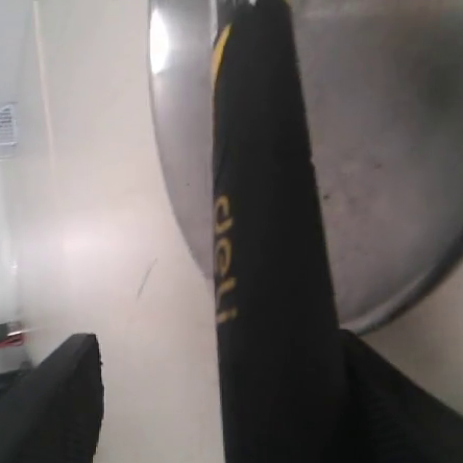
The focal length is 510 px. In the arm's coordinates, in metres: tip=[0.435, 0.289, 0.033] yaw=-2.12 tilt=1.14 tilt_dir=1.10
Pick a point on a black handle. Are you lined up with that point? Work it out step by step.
Black handle: at (269, 258)
Spot straight below the gripper: (391, 319)
Error right in the picture ≈ 0.018 m (measured in the arm's xy plane; from this camera angle, the point appears left of the landing spot)
Error up in the picture ≈ 0.039 m
Picture right, in the arm's axes = (cos(yaw), sin(yaw)) = (cos(-2.12), sin(-2.12)) = (-0.522, -0.853)
Picture up, in the arm's axes = (-sin(yaw), cos(yaw)) = (0.853, -0.522)
Move = error right * picture right + error up * picture up = 0.018 * (-0.522, -0.853) + 0.039 * (0.853, -0.522) = (0.024, -0.036) m
Goal = tip + move = (0.435, 0.289) + (0.024, -0.036) = (0.459, 0.253) m
Length of the move = sqrt(0.024^2 + (-0.036)^2) = 0.043 m
Lined up (within 0.02 m)? 0.043 >= 0.02, so no
